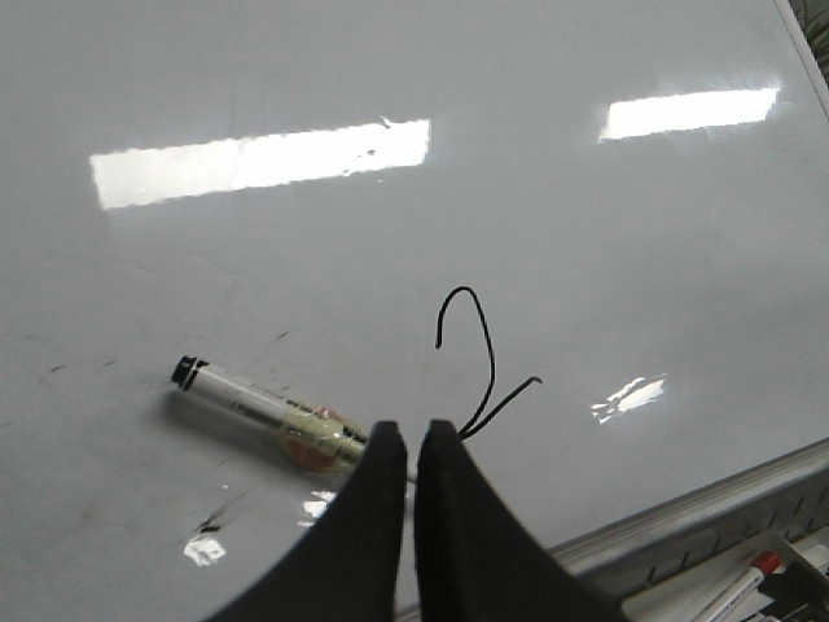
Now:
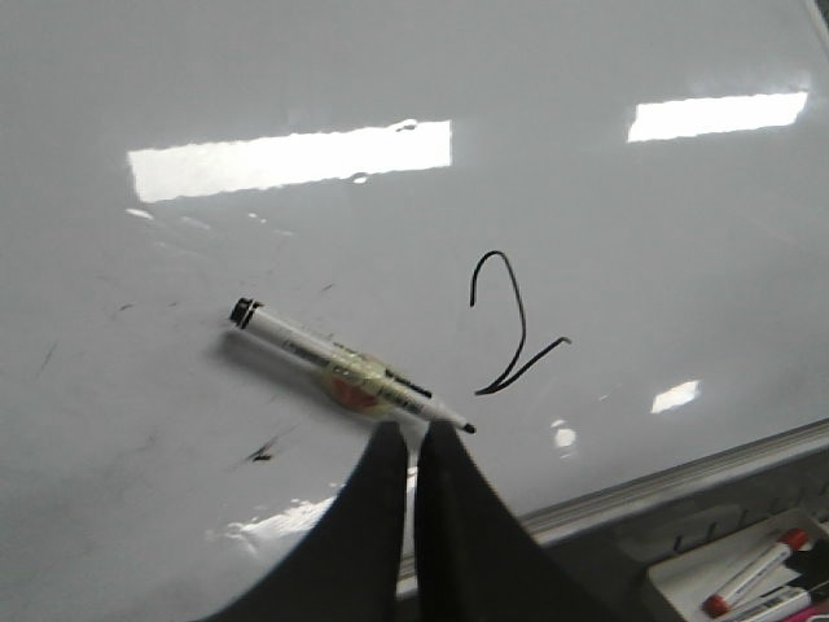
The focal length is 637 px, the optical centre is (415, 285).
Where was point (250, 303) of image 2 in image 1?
[194, 362]
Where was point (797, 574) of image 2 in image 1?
[770, 600]
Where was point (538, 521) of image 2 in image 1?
hidden
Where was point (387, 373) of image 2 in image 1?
[346, 432]
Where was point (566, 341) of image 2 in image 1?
[537, 380]
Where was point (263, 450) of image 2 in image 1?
[211, 520]
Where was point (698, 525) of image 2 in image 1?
[673, 553]
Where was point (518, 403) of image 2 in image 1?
[487, 451]
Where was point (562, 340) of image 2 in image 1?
[533, 379]
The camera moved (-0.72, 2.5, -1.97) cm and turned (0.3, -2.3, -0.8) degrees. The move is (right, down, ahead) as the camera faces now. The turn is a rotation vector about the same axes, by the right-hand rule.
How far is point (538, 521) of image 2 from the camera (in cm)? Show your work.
In image 1: hidden, so can't triangulate
Depth by eye ≈ 34.0 cm
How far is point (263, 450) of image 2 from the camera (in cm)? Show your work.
In image 1: (211, 520)
Lens distortion: small
Without the rotation = (211, 520) rotated by (-0.3, 2.3, 0.8) degrees = (235, 518)
Shift in y = 518 - 450 = 68 px
Pixels from centre = 518 - 285 = 233 px
Depth = (focal length · move down - pixels from centre · move ahead) / shift = (637 · 2.5 - 233 · (-1.97)) / 68 = (1592.5 - (-459.01)) / 68 = 2051.51 / 68 = 30.2 cm
